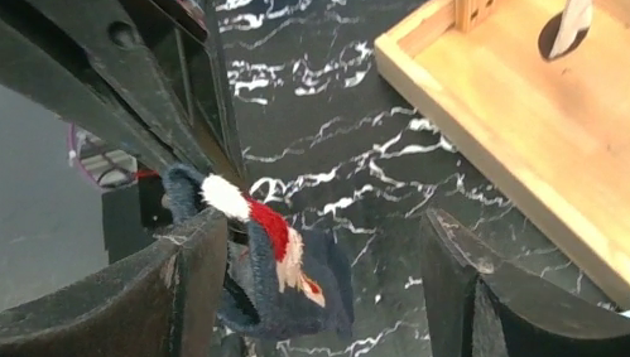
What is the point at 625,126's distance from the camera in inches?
19.69

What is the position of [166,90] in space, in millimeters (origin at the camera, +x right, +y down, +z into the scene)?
(-52, -31, 196)

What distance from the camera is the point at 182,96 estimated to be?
21.8 cm

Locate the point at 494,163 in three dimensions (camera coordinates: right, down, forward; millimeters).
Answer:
(160, -14, 479)

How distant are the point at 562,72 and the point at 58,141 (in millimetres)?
553

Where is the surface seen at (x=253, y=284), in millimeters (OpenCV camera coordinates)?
(-19, 34, 177)

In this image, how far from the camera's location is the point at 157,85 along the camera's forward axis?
19.4 cm

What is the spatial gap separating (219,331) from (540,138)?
0.355 meters

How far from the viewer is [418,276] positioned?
49.6cm

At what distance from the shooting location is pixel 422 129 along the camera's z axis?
1.800 feet

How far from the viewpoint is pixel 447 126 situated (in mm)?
519

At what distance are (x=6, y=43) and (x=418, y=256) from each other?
0.397 metres

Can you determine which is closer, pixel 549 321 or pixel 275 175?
pixel 549 321

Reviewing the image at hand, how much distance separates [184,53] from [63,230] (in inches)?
16.90

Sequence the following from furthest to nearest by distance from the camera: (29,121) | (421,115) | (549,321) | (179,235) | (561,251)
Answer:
(29,121)
(421,115)
(561,251)
(179,235)
(549,321)

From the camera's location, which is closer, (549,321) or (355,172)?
(549,321)

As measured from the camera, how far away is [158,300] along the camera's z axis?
0.307 feet

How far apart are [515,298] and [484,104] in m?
0.487

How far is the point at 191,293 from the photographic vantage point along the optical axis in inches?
4.47

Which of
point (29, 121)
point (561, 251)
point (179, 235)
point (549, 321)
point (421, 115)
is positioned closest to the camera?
point (549, 321)

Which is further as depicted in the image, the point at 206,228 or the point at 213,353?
the point at 213,353

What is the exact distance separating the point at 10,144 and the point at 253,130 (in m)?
0.289

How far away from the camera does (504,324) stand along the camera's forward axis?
7.0 cm
